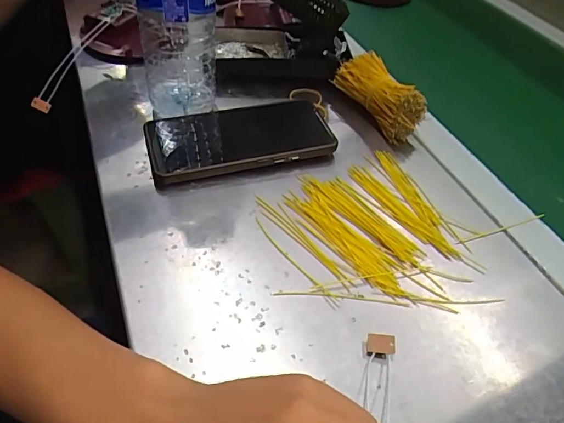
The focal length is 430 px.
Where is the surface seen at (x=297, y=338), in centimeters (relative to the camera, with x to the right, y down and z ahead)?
(1.0, 8.0, 27.2)

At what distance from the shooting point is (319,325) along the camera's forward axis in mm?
279

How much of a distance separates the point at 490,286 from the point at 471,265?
0.069 feet

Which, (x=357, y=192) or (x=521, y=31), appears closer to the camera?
(x=357, y=192)

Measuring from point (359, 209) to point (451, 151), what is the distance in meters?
0.121

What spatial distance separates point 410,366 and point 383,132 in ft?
0.766

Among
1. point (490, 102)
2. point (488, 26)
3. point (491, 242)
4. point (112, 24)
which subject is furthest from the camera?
point (490, 102)

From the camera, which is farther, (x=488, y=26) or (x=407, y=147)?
(x=488, y=26)

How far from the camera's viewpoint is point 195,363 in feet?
0.846

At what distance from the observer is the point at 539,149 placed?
2.854ft

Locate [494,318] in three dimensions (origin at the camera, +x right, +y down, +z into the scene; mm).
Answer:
(144, 72, 293)

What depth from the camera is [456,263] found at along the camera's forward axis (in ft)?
1.064

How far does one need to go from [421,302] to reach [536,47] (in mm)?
664

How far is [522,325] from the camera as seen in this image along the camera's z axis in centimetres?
29.1

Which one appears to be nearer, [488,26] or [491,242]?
[491,242]

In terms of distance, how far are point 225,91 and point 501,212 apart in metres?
0.296

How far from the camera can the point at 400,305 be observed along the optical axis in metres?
0.295

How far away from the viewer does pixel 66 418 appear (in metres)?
0.198

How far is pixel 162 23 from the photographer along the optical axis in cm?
35.5

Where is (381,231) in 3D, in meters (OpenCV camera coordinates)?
(0.077, 0.016, 0.336)

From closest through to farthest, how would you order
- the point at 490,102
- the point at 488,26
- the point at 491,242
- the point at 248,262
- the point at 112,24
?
the point at 248,262, the point at 491,242, the point at 112,24, the point at 488,26, the point at 490,102

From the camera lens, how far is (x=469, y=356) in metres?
0.274

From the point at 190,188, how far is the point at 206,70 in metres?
0.116
